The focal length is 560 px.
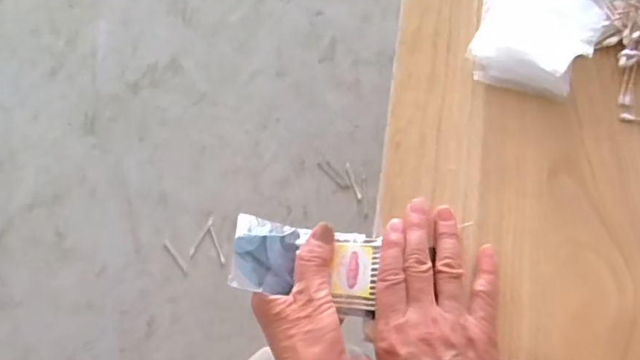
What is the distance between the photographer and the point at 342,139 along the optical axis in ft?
3.391

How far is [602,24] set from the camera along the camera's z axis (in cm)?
48.6

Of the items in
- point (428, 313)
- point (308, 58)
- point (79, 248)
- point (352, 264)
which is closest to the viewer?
point (428, 313)

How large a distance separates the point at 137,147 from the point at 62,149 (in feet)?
0.460

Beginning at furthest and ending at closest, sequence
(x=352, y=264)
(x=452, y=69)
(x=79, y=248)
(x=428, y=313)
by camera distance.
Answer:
(x=79, y=248), (x=452, y=69), (x=352, y=264), (x=428, y=313)

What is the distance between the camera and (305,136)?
1.048 m

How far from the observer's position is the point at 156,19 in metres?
1.166

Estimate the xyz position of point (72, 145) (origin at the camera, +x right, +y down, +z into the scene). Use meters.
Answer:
(-0.466, -0.066, 1.050)

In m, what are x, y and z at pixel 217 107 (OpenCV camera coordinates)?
(-0.199, -0.140, 1.073)

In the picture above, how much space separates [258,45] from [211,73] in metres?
0.113

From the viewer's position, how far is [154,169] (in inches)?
40.35

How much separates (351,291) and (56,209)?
2.513ft

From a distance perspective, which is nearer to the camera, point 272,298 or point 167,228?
point 272,298

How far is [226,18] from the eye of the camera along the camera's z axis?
1164mm

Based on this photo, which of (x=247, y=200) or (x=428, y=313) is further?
(x=247, y=200)

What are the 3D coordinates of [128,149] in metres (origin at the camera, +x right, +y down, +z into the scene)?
(-0.360, -0.058, 1.050)

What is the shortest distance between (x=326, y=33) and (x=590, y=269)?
82.3 centimetres

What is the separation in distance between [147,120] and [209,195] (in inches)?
8.13

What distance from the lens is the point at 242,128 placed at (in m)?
1.059

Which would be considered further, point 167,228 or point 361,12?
point 361,12

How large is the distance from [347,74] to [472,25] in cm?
57.0

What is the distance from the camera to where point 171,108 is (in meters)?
1.083

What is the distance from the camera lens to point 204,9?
1178 millimetres
